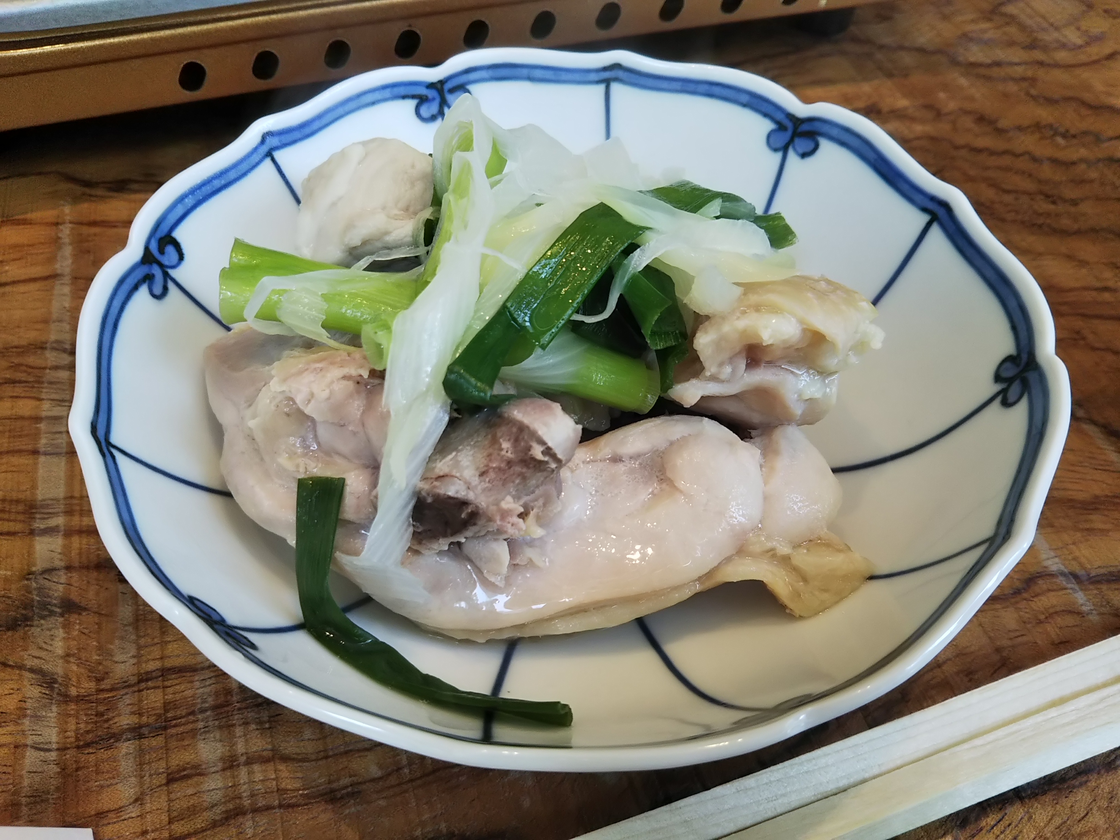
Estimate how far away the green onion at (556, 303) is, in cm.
18.8
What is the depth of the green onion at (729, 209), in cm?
21.2
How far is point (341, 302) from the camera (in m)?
0.19
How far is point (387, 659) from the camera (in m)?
0.16
